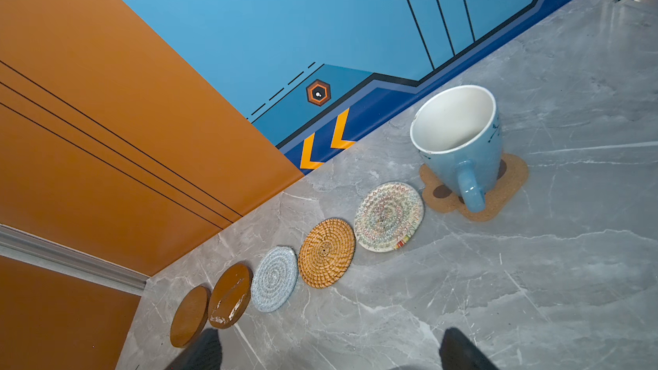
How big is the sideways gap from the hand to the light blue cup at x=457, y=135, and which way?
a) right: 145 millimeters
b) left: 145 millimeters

a

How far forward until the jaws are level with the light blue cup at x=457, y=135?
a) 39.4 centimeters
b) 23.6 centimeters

b

